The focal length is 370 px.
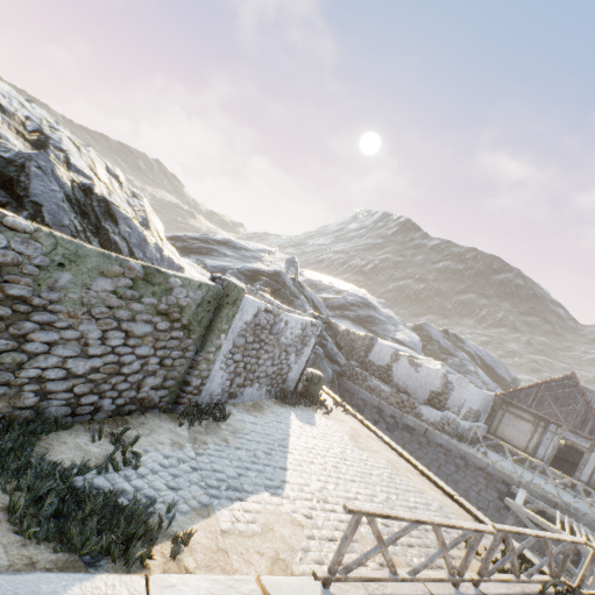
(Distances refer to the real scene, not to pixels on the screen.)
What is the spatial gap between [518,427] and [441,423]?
667cm

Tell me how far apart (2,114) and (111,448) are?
1208cm

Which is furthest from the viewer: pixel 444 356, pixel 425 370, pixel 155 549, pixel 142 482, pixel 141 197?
pixel 444 356

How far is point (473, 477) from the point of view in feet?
59.4

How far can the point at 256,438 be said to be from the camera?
8.84m

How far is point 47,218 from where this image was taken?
7.48 meters

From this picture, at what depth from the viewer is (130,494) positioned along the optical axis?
16.9 feet

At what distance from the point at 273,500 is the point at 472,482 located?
15556mm

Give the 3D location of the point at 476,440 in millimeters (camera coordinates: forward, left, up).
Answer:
(22014, -10628, -8557)

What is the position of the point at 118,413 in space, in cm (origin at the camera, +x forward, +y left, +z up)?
(700, 343, -225)

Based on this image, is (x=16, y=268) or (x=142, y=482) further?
(x=142, y=482)

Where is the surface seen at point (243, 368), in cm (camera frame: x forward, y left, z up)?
(1024, 149, -200)

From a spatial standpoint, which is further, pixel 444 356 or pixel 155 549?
pixel 444 356

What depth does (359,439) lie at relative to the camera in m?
12.4

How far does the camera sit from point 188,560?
446 centimetres

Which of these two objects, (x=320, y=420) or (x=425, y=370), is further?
(x=425, y=370)

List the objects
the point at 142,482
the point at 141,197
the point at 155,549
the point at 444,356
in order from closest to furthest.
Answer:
the point at 155,549, the point at 142,482, the point at 141,197, the point at 444,356

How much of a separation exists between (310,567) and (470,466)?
1618 centimetres

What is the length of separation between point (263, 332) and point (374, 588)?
21.0 ft

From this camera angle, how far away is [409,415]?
20.7 m

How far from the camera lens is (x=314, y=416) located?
1275cm

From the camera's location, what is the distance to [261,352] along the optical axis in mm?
10741

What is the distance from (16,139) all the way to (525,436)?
28.0 metres
